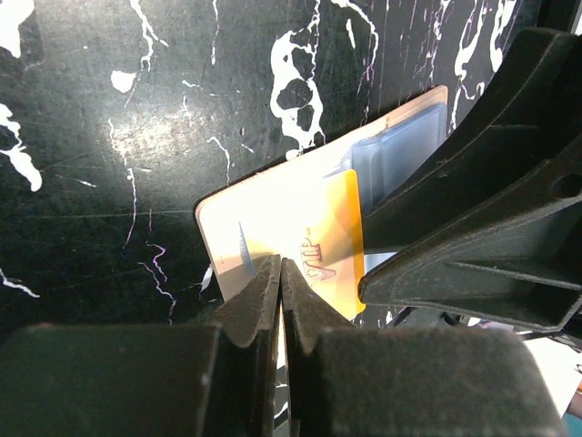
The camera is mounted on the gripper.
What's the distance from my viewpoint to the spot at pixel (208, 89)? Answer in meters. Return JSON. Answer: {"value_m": 0.111}
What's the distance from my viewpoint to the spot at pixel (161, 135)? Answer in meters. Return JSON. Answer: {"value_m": 0.107}
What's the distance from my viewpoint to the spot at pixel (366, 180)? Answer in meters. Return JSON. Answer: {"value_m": 0.168}
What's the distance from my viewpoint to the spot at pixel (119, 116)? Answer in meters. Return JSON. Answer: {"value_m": 0.097}
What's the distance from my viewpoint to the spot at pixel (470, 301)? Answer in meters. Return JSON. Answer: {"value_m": 0.149}
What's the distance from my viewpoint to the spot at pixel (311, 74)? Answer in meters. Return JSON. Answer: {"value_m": 0.135}
